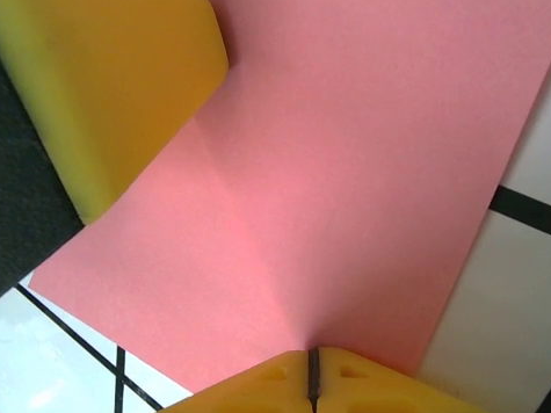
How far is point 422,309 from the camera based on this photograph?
77 millimetres

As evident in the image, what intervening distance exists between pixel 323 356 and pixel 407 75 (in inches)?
2.02

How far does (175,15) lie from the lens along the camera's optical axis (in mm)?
71

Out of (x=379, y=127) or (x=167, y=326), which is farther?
(x=167, y=326)

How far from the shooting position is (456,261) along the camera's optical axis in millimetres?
71

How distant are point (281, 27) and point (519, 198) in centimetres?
4.7

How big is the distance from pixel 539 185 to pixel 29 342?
0.19 m

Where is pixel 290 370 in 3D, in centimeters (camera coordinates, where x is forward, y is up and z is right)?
(8.0, -2.9, 0.3)

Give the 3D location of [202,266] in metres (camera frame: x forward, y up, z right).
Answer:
(0.107, -0.014, -0.017)

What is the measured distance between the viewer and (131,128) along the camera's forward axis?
0.06 metres

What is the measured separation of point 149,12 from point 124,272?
0.08 meters

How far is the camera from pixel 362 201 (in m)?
0.08

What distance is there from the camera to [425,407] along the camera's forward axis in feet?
0.22

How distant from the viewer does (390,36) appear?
0.07 metres

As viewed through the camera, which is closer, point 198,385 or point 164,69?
point 164,69

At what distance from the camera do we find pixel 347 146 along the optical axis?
0.08 meters

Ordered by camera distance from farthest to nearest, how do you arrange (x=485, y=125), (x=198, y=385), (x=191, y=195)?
(x=198, y=385) → (x=191, y=195) → (x=485, y=125)

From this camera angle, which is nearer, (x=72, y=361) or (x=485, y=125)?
(x=485, y=125)

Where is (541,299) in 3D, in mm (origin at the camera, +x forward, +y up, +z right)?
(65, -14, 39)

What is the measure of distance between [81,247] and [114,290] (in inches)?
0.65

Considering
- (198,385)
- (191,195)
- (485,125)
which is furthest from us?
(198,385)

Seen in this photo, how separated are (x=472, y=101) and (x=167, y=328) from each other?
9.5 cm

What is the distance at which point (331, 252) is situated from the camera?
0.09 meters
